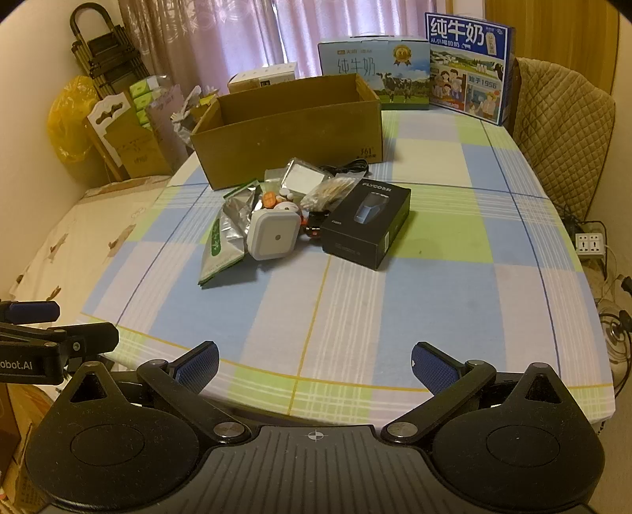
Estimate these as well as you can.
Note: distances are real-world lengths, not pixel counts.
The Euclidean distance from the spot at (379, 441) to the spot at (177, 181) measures 681 millimeters.
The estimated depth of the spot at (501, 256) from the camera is 346 millimeters.
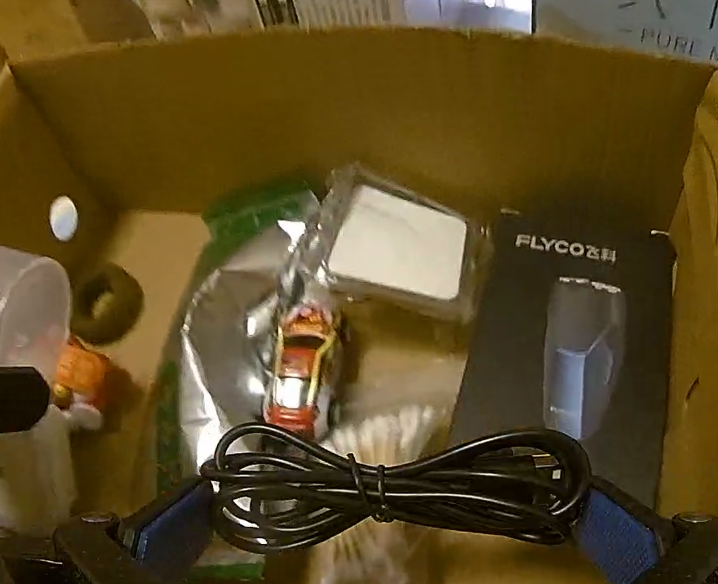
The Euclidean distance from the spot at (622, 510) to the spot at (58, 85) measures 303 millimeters.
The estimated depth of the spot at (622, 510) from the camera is 97 millimeters.
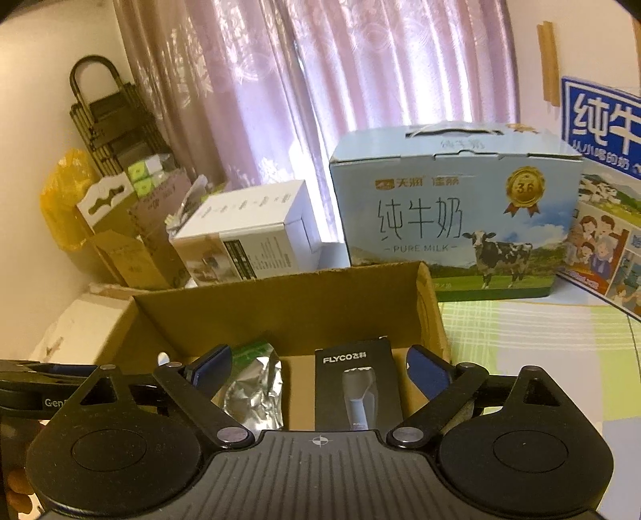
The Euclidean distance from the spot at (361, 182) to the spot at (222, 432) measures 266 millimeters.
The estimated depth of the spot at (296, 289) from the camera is 282 millimeters.
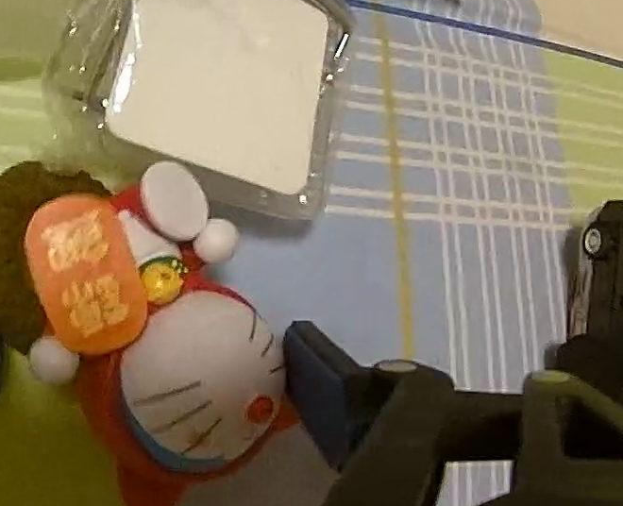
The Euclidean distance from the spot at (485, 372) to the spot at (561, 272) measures 49 millimeters.
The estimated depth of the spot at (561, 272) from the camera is 237 millimeters.
